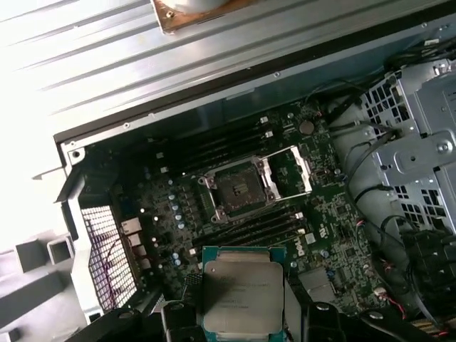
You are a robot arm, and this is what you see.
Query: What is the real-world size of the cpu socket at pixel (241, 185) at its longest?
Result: Estimated 13 cm.
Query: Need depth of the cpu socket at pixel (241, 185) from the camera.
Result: About 39 cm from the camera.
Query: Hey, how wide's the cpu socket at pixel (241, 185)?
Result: roughly 7 cm
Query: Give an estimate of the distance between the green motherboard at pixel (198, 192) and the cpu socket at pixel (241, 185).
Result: Looks like 6 cm.
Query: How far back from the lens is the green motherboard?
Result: 39 cm or so.
